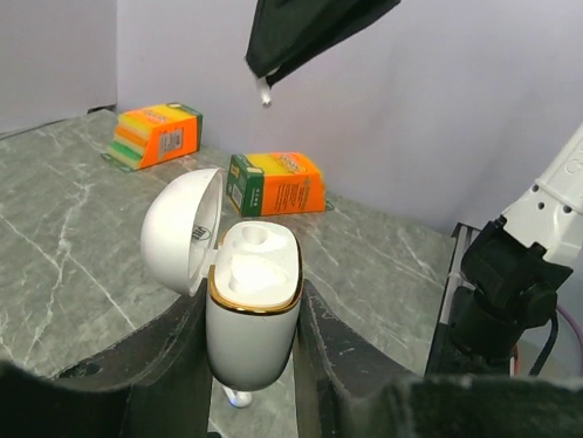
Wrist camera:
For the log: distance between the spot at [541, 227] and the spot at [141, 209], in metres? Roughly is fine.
Straight line: 0.48 metres.

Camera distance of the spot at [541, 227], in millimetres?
417 millimetres or so.

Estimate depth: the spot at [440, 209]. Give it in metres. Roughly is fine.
Estimated at 0.77 metres.

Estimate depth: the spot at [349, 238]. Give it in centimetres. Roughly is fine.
Its depth is about 67 centimetres.

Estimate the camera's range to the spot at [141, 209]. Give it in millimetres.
The camera is 632 millimetres from the spot at [141, 209].

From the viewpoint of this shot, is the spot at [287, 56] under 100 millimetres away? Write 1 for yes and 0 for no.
0

